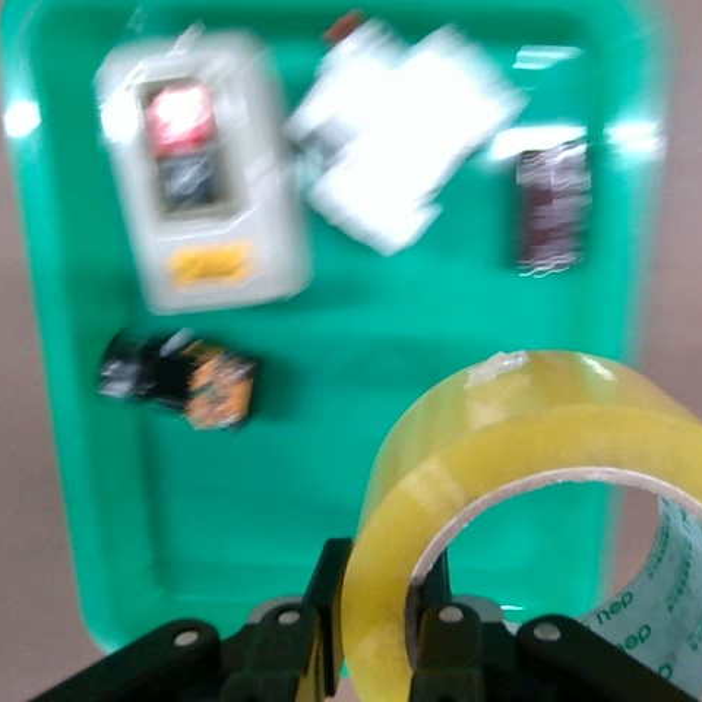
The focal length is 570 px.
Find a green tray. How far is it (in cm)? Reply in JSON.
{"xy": [193, 525], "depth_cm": 30.6}
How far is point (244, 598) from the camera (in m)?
0.317
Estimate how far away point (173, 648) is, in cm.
10.6
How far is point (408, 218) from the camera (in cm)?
23.0
